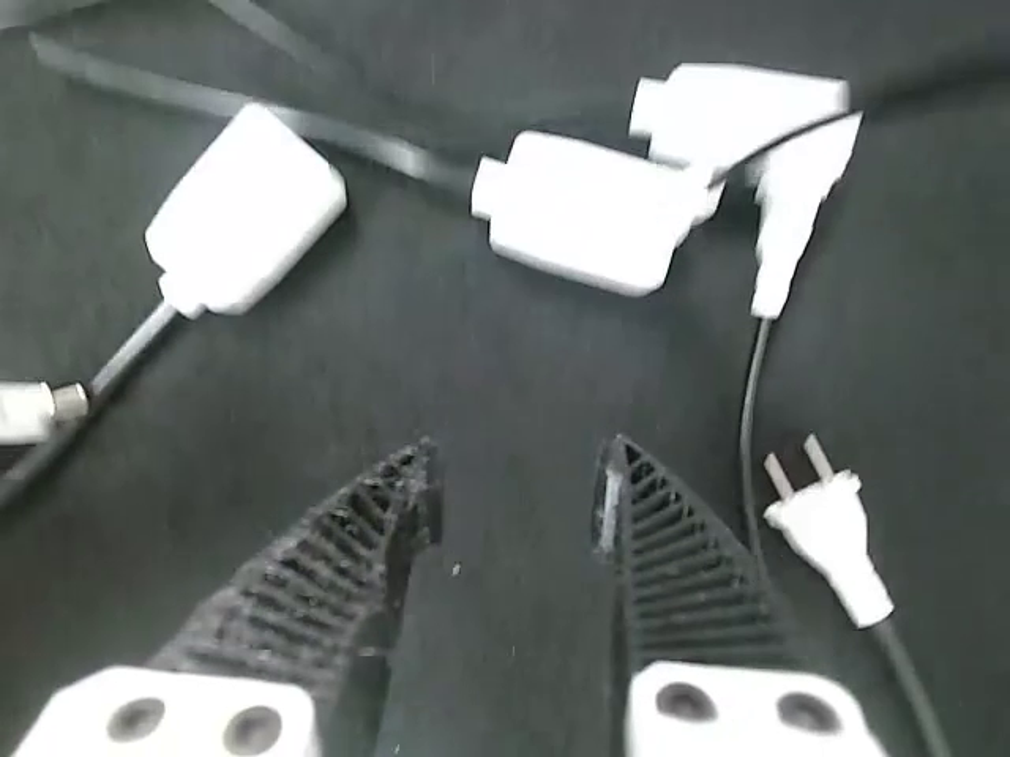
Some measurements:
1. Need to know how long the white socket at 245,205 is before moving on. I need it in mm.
~59 millimeters.
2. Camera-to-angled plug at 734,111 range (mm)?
~185 millimeters.
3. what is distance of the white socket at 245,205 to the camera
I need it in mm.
~190 millimeters.
